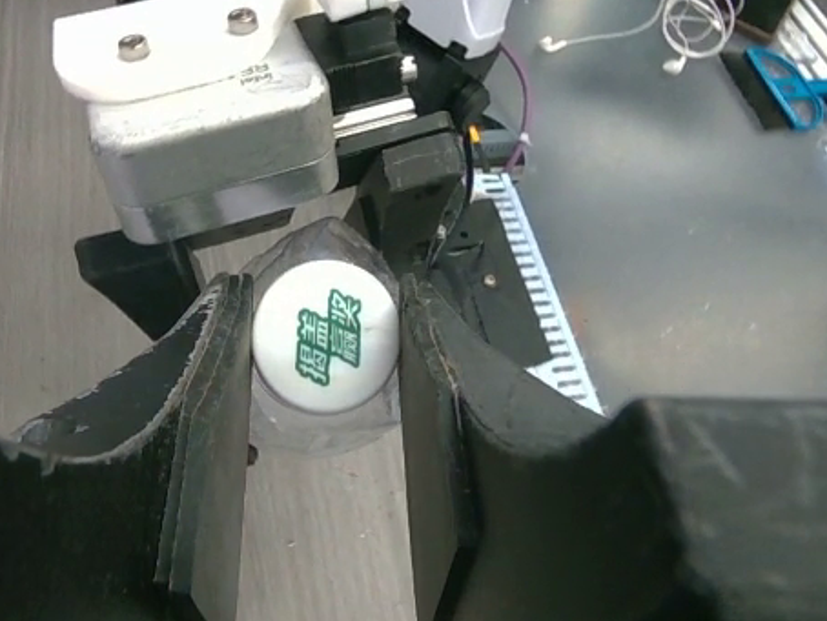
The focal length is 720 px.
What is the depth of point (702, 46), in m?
0.756
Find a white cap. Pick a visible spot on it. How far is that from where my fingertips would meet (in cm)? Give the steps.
Where the fingertips would meet: pixel (324, 293), depth ≈ 14.9 cm
White cap: pixel (325, 321), depth ≈ 13.1 cm
Ahead = object depth - fingertip depth = 13.1 - 14.9 = -1.8 cm
Right of the fingertips ≈ 0.1 cm
Down from the fingertips ≈ 0.3 cm
Total distance = √(ahead² + right² + down²) = √((-1.8)² + 0.1² + 0.3²) = 1.8 cm
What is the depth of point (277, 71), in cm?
12.2
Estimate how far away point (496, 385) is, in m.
0.088
